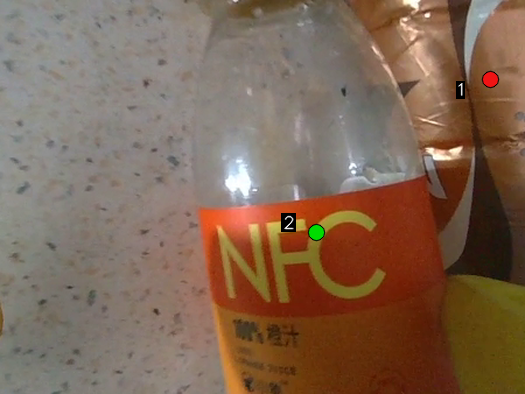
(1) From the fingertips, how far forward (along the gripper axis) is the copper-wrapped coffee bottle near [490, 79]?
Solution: Ignoring sideways offset, the copper-wrapped coffee bottle near [490, 79] is ahead of the fingertips along the approach axis by 1.3 inches.
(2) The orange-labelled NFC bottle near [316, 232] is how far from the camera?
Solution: The orange-labelled NFC bottle near [316, 232] is at a depth of 3.6 inches.
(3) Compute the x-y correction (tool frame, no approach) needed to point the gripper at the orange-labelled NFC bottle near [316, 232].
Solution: For a straight-on approach to the orange-labelled NFC bottle near [316, 232], shift the end effector 0.8 inches right and 0.5 inches up.
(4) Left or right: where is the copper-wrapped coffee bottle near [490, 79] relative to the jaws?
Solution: Relative to the gripper, the copper-wrapped coffee bottle near [490, 79] is on the right.
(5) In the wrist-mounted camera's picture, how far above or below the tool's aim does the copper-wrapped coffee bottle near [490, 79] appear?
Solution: To line the gripper up with the copper-wrapped coffee bottle near [490, 79] in its own frame, it must move 1.4 inches up.
